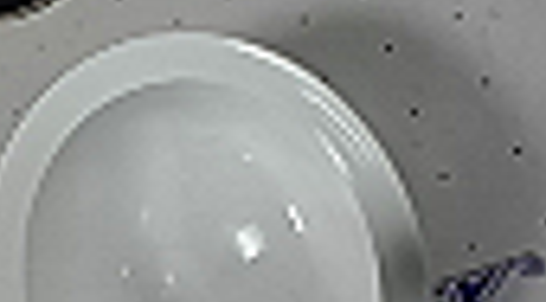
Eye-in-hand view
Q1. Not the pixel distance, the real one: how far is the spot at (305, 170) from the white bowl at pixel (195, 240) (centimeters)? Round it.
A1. approx. 5 cm

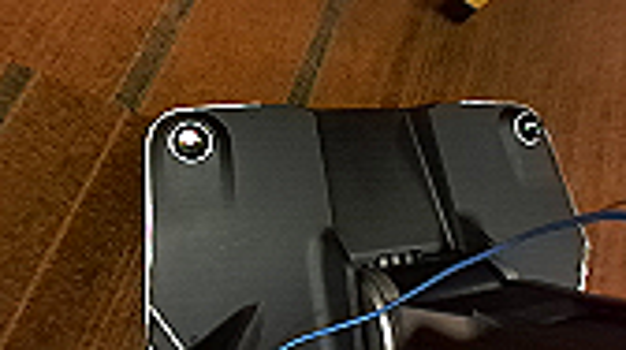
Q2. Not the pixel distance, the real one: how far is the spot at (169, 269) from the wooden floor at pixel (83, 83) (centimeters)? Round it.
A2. approx. 50 cm

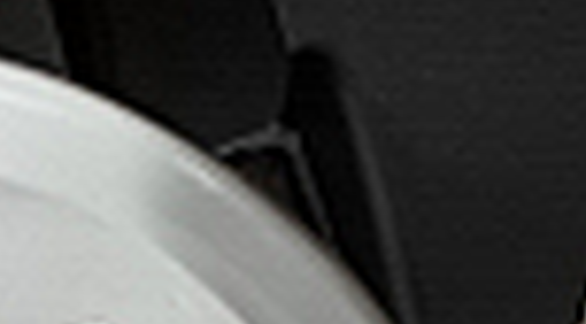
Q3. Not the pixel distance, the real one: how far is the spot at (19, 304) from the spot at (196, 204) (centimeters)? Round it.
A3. approx. 6 cm

